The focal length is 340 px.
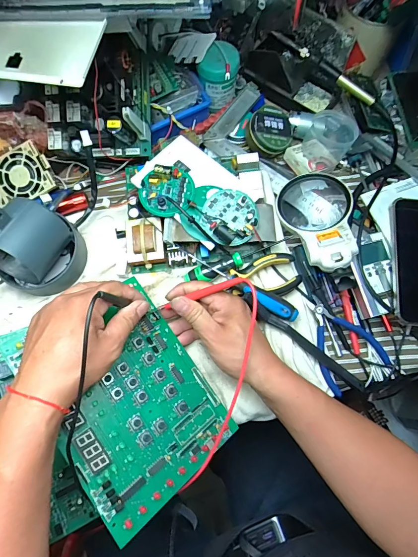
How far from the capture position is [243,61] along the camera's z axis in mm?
528

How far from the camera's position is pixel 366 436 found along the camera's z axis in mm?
341

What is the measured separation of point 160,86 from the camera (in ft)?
1.506

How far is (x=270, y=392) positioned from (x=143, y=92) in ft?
1.322

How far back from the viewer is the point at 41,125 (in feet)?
1.382

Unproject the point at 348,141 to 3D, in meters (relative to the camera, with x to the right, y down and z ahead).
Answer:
(0.198, -0.195, 0.483)

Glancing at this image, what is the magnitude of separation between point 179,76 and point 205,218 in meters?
0.228

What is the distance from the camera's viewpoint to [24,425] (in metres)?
0.256

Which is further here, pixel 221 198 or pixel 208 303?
pixel 221 198

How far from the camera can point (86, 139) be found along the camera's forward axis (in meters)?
0.410

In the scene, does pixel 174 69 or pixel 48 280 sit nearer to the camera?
pixel 48 280

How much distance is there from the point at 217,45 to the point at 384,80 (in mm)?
259

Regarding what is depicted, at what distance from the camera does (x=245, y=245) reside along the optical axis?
45.3cm

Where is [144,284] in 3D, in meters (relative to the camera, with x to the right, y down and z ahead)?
(-0.085, 0.008, 0.447)

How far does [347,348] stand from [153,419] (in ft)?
0.838

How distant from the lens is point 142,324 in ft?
1.288

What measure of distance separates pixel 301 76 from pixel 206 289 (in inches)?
14.84

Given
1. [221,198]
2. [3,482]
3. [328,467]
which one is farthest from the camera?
[221,198]

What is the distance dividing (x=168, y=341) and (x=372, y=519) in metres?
0.271

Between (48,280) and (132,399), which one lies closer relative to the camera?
(132,399)

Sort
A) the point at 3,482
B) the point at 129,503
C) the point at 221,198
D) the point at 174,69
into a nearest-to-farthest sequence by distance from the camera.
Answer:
1. the point at 3,482
2. the point at 129,503
3. the point at 221,198
4. the point at 174,69

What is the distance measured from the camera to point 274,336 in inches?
16.39

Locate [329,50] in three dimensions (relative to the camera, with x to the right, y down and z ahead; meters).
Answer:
(0.175, -0.330, 0.492)
